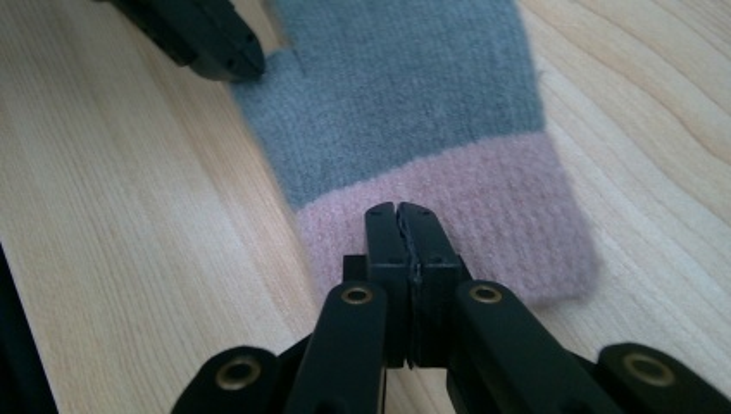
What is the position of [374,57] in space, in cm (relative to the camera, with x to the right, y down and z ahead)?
(0.4, -5.0, 12.4)

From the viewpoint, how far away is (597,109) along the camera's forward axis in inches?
4.99

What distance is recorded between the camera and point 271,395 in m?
0.053

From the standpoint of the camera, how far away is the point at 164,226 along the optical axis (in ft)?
0.442

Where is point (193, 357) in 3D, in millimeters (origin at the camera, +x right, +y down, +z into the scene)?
(-56, 49, 122)

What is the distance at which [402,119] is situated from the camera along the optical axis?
0.381 ft

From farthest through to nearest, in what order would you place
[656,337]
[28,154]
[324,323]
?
1. [28,154]
2. [656,337]
3. [324,323]

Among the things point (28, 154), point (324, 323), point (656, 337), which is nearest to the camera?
point (324, 323)

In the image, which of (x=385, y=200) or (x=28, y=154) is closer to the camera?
(x=385, y=200)

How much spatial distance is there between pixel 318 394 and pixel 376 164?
0.076 metres

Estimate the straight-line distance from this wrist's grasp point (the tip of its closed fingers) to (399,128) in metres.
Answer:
0.033

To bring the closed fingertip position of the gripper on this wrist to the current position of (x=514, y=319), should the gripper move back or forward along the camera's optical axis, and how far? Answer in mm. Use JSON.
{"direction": "back", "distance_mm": 49}

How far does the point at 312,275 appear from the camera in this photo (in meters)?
0.121

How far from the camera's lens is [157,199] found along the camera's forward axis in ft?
0.452

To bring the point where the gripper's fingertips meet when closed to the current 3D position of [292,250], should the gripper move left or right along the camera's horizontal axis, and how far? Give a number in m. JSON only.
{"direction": "left", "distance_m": 0.033}

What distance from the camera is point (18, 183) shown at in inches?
5.79

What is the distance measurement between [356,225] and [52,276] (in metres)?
0.117

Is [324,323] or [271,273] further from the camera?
[271,273]

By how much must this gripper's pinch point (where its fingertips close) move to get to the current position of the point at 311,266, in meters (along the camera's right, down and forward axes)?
(-0.026, 0.011, 0.011)

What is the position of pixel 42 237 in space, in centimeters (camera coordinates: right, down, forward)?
(-12.1, 1.1, 14.0)

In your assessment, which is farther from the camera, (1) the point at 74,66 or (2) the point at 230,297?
(1) the point at 74,66

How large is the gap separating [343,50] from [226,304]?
0.094m

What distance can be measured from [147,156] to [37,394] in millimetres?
91

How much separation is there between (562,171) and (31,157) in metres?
0.197

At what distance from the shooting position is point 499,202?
10.0 cm

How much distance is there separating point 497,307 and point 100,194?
0.481ft

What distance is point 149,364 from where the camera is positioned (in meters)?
0.124
